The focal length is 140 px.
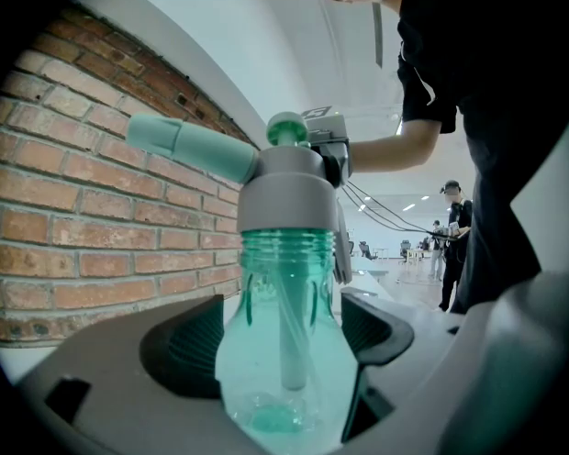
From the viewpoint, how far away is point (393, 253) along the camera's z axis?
4036 millimetres

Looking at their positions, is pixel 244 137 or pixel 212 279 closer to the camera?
pixel 212 279

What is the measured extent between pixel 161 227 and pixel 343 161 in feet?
1.285

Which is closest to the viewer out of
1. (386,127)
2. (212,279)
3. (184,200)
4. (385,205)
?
(184,200)

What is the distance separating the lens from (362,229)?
4.247 m

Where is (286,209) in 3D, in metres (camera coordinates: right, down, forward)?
(0.001, -0.009, 0.066)

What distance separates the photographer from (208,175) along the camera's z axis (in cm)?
41.0

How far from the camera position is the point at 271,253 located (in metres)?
0.068

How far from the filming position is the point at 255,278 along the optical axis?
0.233ft

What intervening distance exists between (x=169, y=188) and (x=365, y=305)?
0.438m

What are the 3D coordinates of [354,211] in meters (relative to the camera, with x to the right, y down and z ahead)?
(2.275, -0.526, 4.198)

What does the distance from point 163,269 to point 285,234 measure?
376mm

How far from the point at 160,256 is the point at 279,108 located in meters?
0.808

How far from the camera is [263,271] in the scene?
69mm

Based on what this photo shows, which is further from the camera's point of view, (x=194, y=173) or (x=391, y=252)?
(x=391, y=252)

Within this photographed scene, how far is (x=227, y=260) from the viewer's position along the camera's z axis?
0.483m

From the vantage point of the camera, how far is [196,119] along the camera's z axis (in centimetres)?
33.5
